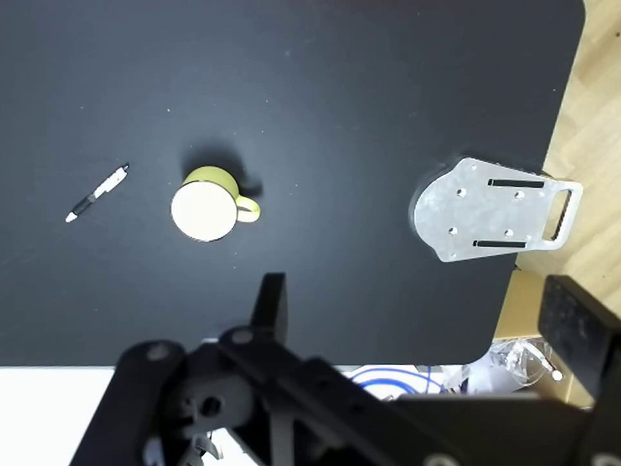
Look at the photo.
1. Compare the depth of the silver plate at (x=483, y=213) and the cup at (x=210, y=202); which is closer to the camera?
cup
2. Depth of the black table at (x=331, y=109) from the viewer? Give it in cm. Digits only.
71.9
3. The spot at (x=325, y=389) vs the spot at (x=165, y=188): is the first one farther from the camera?
no
4. how far the silver plate at (x=483, y=213) from the black table at (x=331, y=109)
Give it in cm. Digits only.
30.9
5. I need to know which of the spot at (x=354, y=58) and the spot at (x=183, y=266) is farther from the camera.
spot at (x=183, y=266)
6. Compare the spot at (x=411, y=432) with the spot at (x=590, y=347): which one is closer to the camera?
spot at (x=411, y=432)
